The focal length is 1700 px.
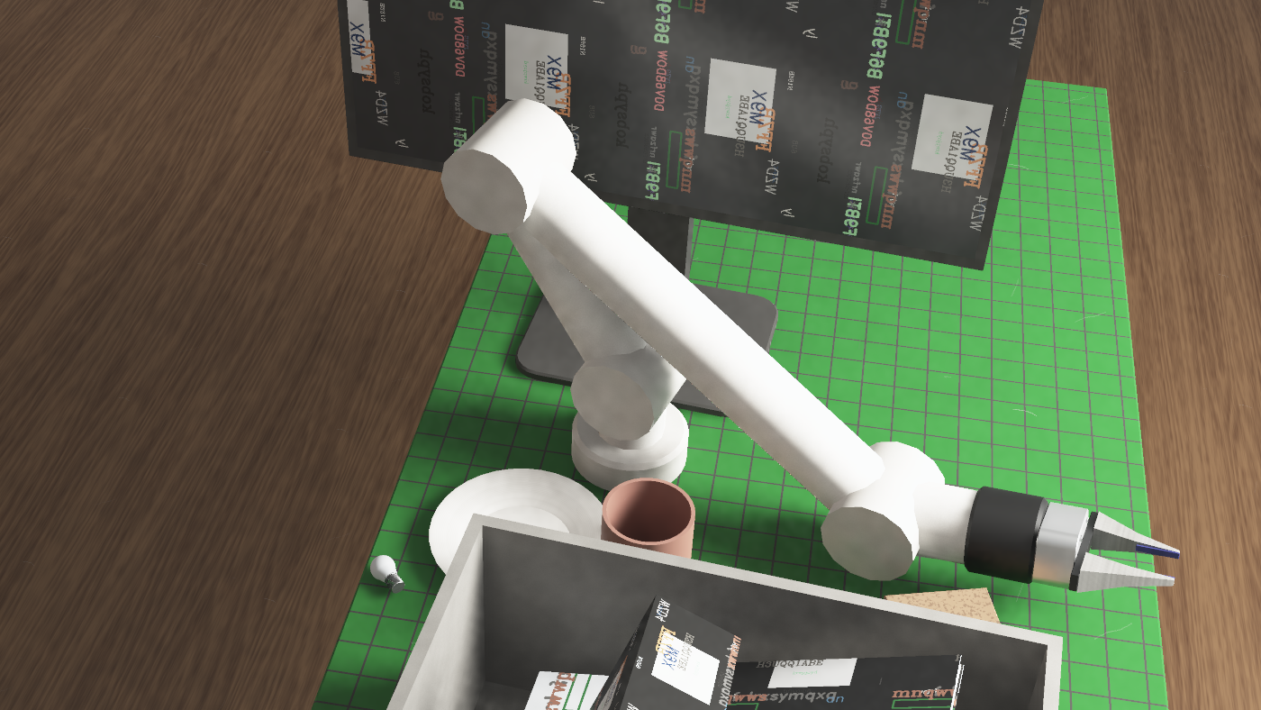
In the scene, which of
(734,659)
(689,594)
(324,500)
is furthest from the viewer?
(324,500)

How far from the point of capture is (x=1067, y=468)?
147.1 cm

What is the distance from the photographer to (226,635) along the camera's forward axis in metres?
2.343

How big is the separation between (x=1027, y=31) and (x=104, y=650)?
1.584 m

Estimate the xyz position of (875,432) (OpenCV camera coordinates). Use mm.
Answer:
(216, 68, 1495)

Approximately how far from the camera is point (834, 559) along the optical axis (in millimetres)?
1334

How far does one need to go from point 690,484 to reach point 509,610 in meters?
0.276

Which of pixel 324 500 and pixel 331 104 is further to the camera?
pixel 331 104

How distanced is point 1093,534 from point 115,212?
221.6 cm

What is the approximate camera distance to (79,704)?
224.5cm

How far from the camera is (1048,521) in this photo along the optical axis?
127.8 centimetres

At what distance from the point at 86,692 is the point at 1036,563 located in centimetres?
145.6

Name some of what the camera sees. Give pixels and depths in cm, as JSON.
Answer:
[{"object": "monitor", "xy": [717, 118], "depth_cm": 140.0}]

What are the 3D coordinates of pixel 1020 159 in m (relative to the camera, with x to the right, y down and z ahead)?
(0.419, -0.210, 1.831)

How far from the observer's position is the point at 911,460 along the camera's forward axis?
132.8 cm

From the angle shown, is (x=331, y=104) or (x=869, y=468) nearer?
(x=869, y=468)

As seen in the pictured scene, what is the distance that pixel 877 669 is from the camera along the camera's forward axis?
3.629ft

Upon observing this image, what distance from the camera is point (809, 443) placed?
130.6 centimetres
